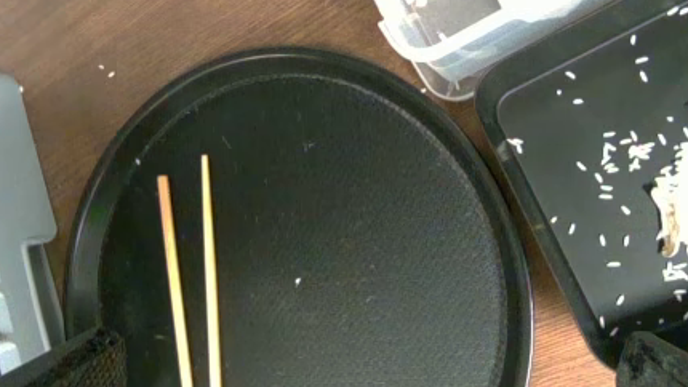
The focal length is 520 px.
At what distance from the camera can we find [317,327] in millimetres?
372

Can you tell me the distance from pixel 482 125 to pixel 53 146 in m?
0.379

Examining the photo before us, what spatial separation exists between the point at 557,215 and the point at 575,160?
3.5cm

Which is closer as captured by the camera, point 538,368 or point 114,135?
point 538,368

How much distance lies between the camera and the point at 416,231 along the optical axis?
1.139ft

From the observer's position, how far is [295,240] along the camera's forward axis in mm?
380

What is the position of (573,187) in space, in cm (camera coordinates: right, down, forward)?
(14.1, -0.4, 31.1)

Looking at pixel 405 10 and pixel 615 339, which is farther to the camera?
pixel 405 10

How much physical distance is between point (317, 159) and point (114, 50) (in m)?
0.220

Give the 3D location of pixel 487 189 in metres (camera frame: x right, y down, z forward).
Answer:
(0.089, -0.003, 0.317)

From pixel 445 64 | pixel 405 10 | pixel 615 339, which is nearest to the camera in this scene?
pixel 445 64

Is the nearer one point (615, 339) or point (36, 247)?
point (615, 339)

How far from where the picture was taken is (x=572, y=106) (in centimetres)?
31.1

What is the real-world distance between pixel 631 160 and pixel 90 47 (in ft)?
1.447

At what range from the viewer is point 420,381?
34.4cm

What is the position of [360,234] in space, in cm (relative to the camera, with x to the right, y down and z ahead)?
(1.2, 2.8, 36.2)

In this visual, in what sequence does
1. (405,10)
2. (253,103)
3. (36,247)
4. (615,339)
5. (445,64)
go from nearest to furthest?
1. (445,64)
2. (615,339)
3. (405,10)
4. (253,103)
5. (36,247)

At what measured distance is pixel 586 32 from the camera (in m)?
0.302

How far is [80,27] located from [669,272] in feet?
1.632

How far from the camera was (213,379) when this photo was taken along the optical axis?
1.308 feet

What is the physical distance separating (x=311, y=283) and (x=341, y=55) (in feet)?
0.531

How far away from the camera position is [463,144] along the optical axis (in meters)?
0.323

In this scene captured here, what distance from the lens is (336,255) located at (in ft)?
1.206
